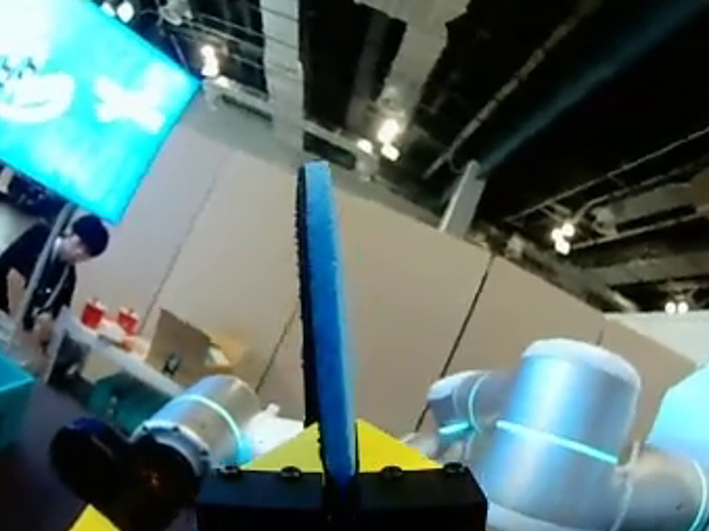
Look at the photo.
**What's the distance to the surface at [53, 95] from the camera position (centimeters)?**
117

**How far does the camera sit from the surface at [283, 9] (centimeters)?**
613

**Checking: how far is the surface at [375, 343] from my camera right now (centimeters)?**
216

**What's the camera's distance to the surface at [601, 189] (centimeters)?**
715

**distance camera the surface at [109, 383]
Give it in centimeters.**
179

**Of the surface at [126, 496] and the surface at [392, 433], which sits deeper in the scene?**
surface at [392, 433]

